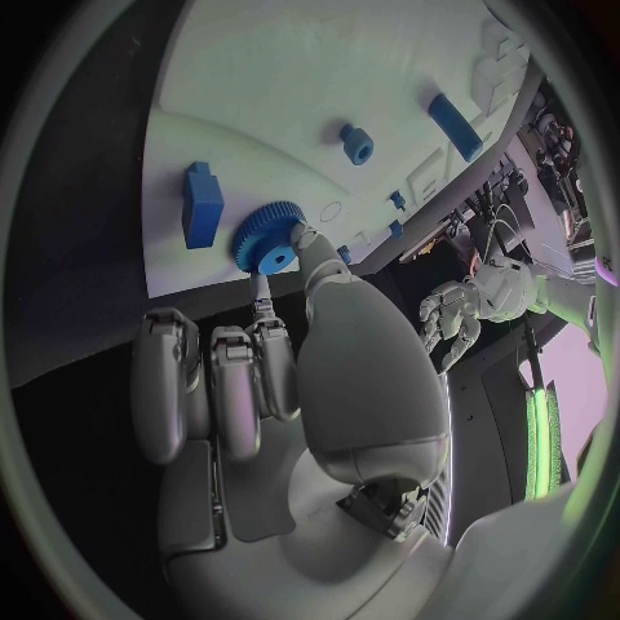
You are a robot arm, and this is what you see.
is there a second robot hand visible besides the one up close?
Yes, there's another robot hand over on the right.
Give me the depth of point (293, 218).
4.5 inches
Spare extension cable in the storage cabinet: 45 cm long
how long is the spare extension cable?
45 cm
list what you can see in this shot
Two robot hands, a blue gear, several other blue parts, a pale board with raised shapes, and a green light strip.
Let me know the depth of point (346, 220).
7.3 inches
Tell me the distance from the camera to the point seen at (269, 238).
4.5 inches
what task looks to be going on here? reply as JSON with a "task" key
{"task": "gripping a blue gear with the robot fingers at a pale board holding other blue parts"}
